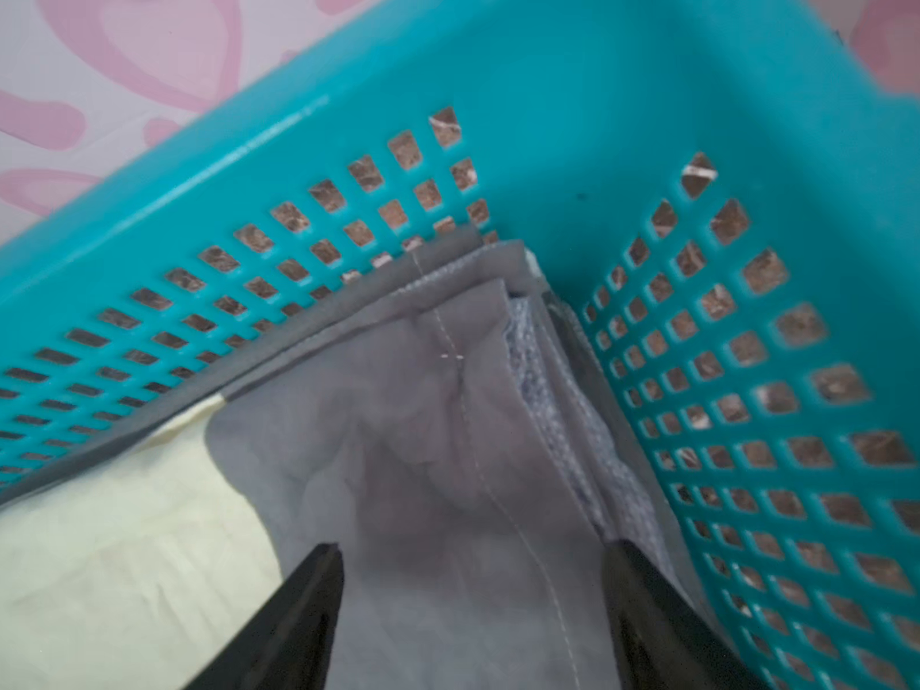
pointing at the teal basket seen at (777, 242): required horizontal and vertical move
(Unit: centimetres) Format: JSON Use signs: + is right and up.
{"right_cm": 5.1, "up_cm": 7.3}
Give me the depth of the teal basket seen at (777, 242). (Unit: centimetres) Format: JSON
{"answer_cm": 6.4}
